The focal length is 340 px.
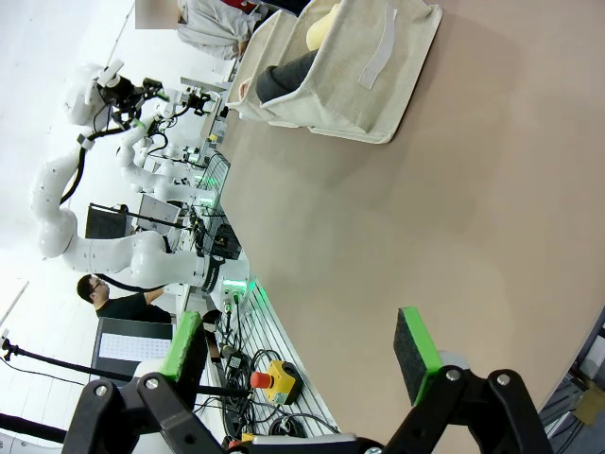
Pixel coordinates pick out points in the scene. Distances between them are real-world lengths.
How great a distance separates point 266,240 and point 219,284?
565mm

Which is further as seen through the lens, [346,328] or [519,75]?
[346,328]

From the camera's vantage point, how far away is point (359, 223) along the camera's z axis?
44.1 centimetres

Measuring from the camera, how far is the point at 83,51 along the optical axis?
161.04 inches

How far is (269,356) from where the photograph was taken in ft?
2.885

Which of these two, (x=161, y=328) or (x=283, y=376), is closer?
(x=283, y=376)

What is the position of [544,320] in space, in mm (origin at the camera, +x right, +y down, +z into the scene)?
(175, 63, 200)

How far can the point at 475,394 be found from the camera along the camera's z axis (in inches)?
3.46

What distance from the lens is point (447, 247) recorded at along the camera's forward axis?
30.4 centimetres

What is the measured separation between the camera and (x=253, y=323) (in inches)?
41.06

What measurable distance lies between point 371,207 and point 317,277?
13.8cm

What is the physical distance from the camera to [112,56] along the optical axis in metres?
4.409

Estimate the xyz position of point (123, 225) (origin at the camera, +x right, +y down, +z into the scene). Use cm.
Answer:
(-160.5, -6.9, 278.5)

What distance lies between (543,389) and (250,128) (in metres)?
1.134

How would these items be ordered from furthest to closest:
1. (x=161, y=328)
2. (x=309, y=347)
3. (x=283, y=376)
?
(x=161, y=328), (x=283, y=376), (x=309, y=347)

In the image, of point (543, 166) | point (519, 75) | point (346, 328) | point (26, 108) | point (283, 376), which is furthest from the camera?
point (26, 108)

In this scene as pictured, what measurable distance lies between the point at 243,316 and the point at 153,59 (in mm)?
5285

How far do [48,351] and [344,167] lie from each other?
391.3 centimetres

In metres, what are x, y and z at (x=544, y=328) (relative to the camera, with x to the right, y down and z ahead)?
(0.174, 0.069, 0.198)

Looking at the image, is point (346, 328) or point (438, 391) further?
point (346, 328)

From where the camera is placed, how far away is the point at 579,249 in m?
0.188

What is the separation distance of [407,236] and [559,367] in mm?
209

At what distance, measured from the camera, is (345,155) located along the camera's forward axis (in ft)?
1.697
